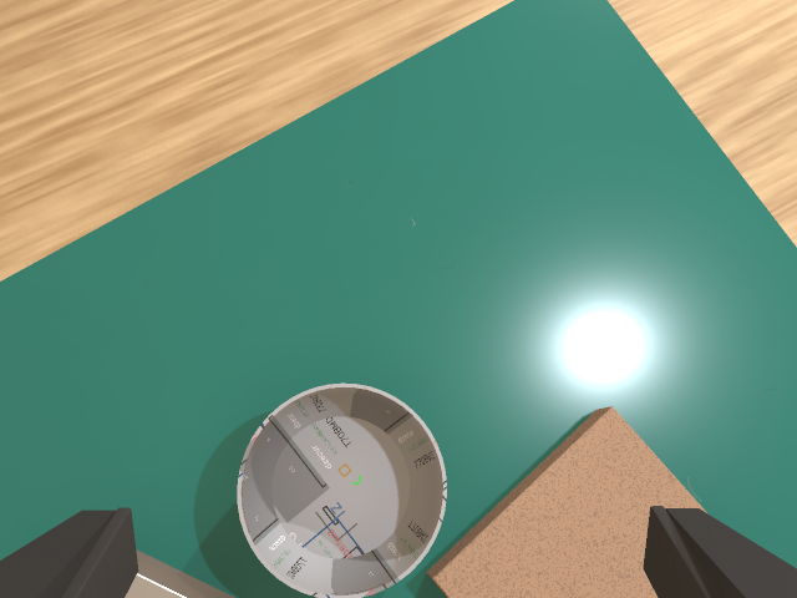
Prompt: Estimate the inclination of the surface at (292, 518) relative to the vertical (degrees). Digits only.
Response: 90

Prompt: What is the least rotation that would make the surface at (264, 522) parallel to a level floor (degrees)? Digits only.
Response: 63

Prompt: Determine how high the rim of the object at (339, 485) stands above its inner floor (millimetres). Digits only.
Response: 29

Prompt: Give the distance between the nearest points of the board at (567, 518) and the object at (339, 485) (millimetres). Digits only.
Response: 14

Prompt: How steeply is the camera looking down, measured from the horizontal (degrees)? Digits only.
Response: 76

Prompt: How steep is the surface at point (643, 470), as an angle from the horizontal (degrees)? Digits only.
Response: 0

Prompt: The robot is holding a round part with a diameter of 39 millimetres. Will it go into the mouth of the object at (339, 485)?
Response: yes

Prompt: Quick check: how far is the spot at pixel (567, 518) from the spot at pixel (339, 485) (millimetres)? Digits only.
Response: 99

